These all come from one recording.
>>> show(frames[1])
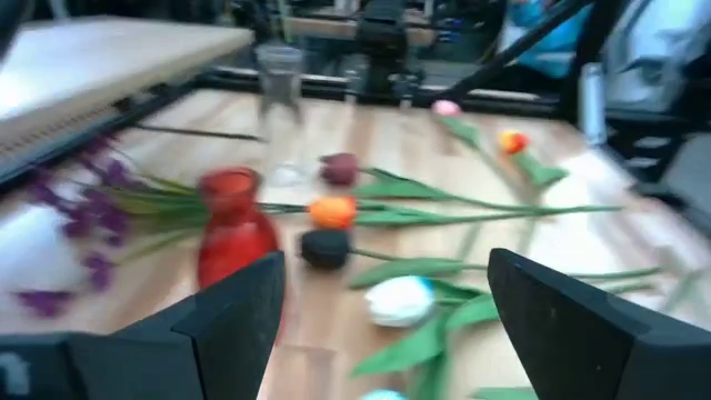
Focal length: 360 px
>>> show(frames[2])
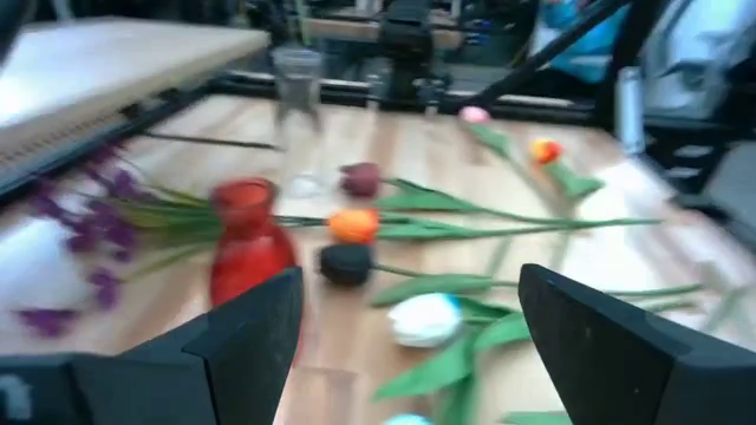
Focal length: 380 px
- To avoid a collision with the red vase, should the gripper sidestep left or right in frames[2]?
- Right.
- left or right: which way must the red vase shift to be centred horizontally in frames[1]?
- Right.
